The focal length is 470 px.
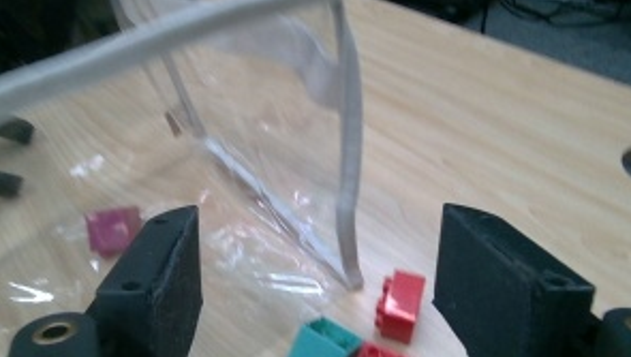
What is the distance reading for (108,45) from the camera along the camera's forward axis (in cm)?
14.1

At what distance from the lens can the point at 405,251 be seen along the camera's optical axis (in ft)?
1.085

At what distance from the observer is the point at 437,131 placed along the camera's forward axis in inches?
16.31

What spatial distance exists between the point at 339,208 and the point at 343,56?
8.3 centimetres

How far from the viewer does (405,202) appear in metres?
0.362

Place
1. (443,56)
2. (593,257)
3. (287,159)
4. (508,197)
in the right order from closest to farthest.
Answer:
(593,257)
(508,197)
(287,159)
(443,56)

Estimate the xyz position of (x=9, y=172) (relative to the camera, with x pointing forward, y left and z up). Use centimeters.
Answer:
(41.3, 28.6, 0.6)

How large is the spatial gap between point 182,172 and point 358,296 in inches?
7.43

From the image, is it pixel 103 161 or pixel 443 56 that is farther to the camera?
pixel 443 56

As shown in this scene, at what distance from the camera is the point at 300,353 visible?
0.260 m

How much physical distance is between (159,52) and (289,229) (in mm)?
215

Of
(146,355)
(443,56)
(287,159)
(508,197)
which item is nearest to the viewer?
(146,355)

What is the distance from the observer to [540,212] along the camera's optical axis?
34.8cm

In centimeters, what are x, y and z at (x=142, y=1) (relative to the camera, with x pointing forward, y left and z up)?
(21.9, 8.3, 8.4)

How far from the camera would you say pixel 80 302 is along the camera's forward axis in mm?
313

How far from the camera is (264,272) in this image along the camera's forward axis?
32.3 centimetres

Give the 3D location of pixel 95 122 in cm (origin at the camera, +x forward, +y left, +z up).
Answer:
(45.4, 22.2, 5.6)

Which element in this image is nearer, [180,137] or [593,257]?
[593,257]

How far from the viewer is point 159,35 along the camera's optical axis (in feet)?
0.482

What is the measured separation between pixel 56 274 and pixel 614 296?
15.04 inches

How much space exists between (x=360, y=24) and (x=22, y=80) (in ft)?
1.518

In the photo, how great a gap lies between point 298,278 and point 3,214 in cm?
26.5

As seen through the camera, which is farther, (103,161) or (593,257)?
(103,161)
